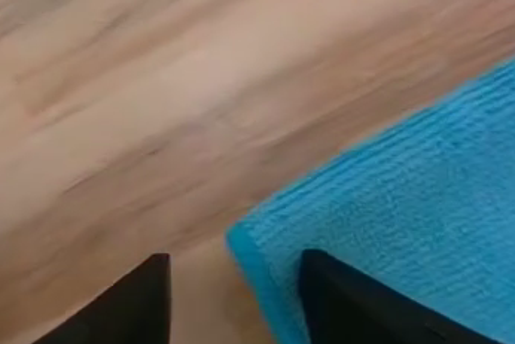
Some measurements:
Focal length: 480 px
(1) How much should the end effector move right or left, up or down, and forward or back to get to the blue towel at (490, 207)? Use millimeters.
Solution: right 57 millimeters, up 15 millimeters, forward 2 millimeters
